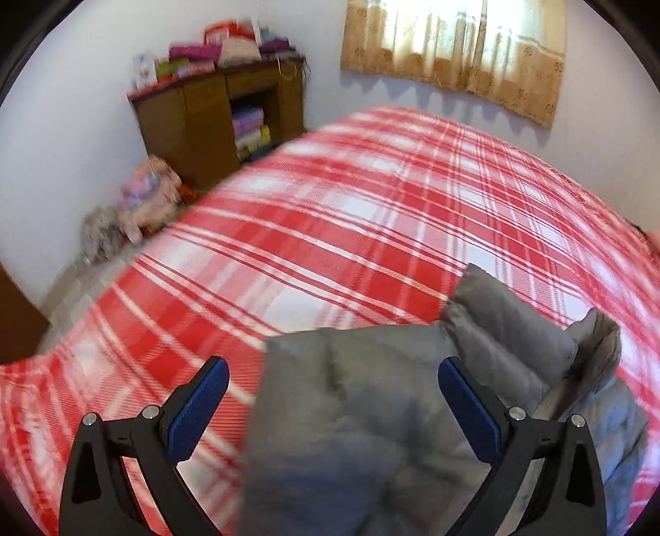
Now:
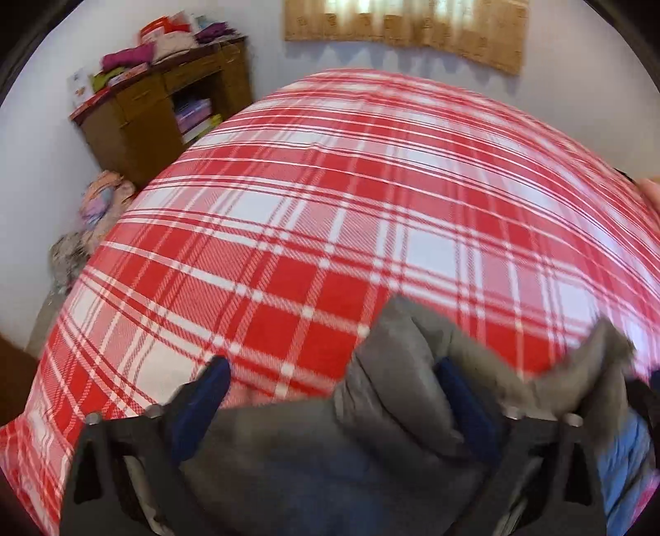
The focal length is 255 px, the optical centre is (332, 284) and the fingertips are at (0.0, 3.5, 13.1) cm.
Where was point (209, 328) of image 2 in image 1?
[337, 281]
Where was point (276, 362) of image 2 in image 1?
[391, 307]
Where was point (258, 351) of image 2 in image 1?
[376, 299]
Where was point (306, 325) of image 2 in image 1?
[408, 288]
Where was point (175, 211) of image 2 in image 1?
[288, 198]
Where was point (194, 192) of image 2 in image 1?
[301, 188]
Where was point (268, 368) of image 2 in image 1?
[385, 310]
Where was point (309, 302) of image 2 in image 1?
[408, 275]
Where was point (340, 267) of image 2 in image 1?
[426, 258]
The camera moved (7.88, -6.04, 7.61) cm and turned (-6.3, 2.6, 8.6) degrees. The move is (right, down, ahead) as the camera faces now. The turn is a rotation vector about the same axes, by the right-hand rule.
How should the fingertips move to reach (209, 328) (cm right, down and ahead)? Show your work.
Same point in image 1: (337, 281)
Lens distortion: too large to triangulate
Depth ≈ 16.4 cm
Right of the camera ≈ -8.8 cm
Down from the camera ≈ 3.2 cm
From the fingertips = (right, down, depth) − fingertips = (-8.8, 3.2, 16.4) − (0.0, 3.5, 13.1) = (-8.8, -0.3, 3.3) cm
Between the fingers? no
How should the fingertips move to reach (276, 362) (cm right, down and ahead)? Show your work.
Same point in image 1: (391, 307)
Lens distortion: small
Corrected for the turn = (391, 307) rotated by (6.3, -2.6, -8.6) degrees = (379, 271)
Disparity in x = 379 − 276 = 103 px
Pixels from centre = 379 − 332 = 47 px
Depth = (focal length × move right − pixels from centre × move ahead) ÷ disparity = (255 × 7.88 − 47 × 7.61) ÷ 103 = (2009.4 − 357.67) ÷ 103 = 1651.73 ÷ 103 = 16.0 cm
Right of the camera ≈ -3.7 cm
Down from the camera ≈ 5.2 cm
From the fingertips = (right, down, depth) − fingertips = (-3.7, 5.2, 16.0) − (0.0, 3.5, 13.1) = (-3.7, 1.7, 2.9) cm
Between the fingers? no
